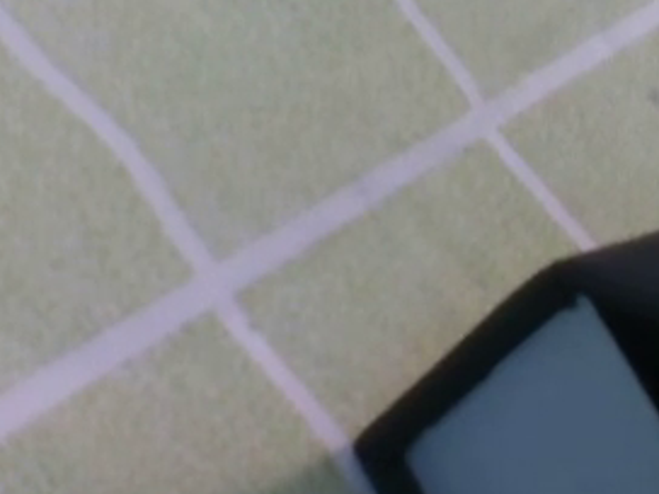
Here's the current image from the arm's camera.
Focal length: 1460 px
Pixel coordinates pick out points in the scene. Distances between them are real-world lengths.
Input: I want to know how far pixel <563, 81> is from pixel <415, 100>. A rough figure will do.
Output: 1 inch
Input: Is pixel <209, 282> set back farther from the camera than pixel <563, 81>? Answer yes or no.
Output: no
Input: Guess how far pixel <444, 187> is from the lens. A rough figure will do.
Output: 7 inches
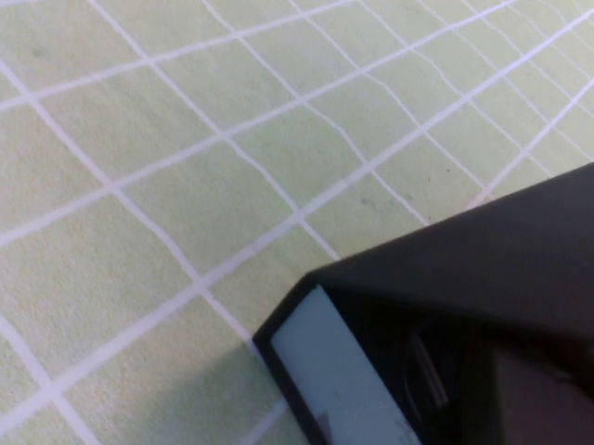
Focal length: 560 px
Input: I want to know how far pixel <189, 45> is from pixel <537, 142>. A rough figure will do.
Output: 7 inches
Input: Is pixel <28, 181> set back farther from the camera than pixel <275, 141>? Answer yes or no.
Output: no
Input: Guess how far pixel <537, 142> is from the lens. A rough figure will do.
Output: 12 inches
